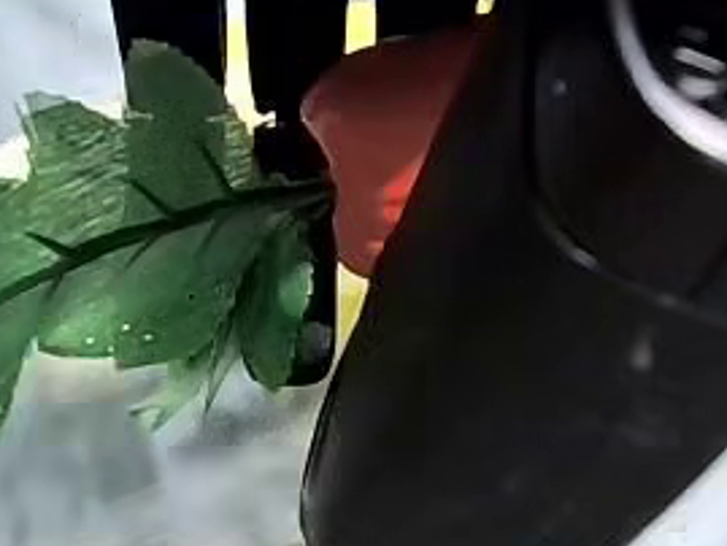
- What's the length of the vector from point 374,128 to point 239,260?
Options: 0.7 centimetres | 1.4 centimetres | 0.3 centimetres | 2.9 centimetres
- 2.9 centimetres
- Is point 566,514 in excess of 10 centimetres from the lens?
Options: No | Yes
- No
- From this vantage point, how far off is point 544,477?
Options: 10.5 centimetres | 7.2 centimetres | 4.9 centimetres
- 7.2 centimetres
